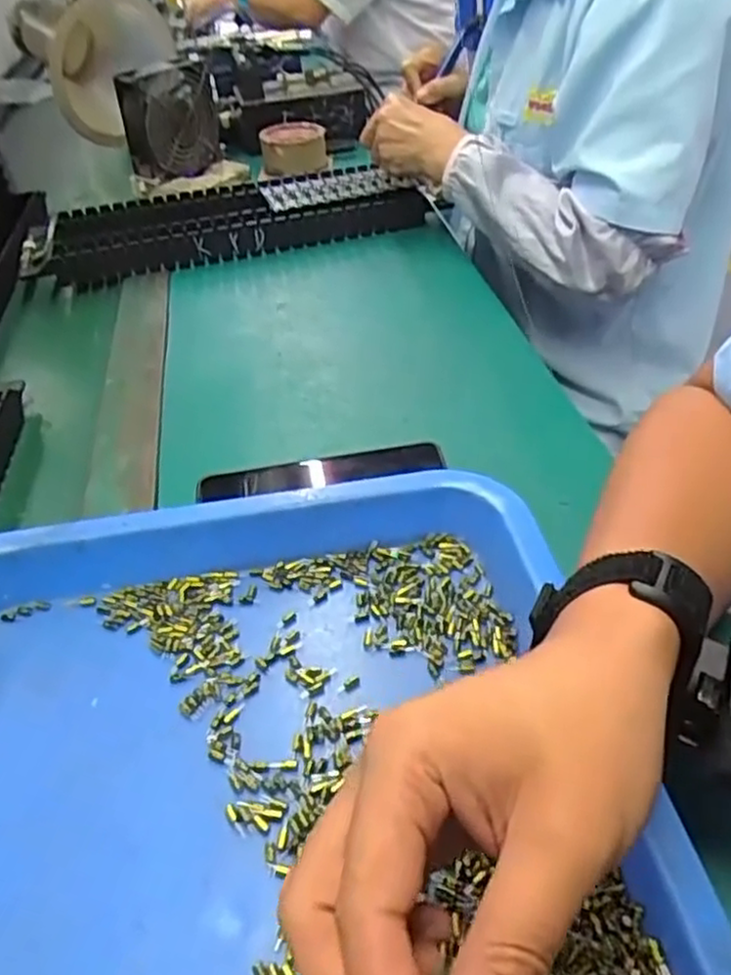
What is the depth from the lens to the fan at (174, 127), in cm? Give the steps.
Edges: (163, 64), (187, 177)
Actual span across the line of sight ~ 14.1 cm
Span in the image = sqrt((187 - 163)**2 + (177 - 64)**2) = 116 px
Focal length ~ 710 px
Depth = focal length * actual span / span in the image = 710 * 14.1 / 116 = 86.3 cm
